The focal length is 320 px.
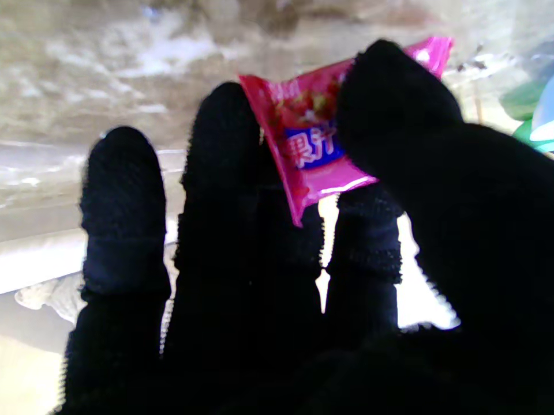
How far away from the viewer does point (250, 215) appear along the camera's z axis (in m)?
0.090

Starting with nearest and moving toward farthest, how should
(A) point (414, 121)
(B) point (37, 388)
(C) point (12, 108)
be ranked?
(A) point (414, 121)
(C) point (12, 108)
(B) point (37, 388)

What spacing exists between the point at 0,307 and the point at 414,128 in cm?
42.7

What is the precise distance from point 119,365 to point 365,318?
71mm

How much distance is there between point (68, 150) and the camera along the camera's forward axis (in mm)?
135

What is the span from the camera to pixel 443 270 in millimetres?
53

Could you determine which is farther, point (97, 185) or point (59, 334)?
point (59, 334)

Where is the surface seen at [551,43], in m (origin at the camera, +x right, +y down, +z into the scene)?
(0.090, -0.054, 0.106)

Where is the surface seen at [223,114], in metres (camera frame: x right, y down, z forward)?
(-0.014, -0.025, 0.082)

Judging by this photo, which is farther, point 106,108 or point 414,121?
point 106,108

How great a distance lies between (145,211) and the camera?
0.266ft

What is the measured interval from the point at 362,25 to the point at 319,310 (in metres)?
0.080

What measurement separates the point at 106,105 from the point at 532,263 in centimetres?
11.0

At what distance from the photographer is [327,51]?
85mm

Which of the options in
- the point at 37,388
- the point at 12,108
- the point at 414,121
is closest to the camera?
the point at 414,121

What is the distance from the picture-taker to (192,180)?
3.39 inches

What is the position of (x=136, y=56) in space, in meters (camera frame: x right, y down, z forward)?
(-0.033, -0.036, 0.072)

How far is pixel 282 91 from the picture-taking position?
0.086 m

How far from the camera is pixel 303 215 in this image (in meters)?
0.099

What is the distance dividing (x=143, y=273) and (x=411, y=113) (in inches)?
3.03

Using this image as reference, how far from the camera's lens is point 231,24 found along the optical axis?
0.221 ft

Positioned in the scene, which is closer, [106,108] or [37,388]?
[106,108]

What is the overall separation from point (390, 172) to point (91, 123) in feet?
0.333
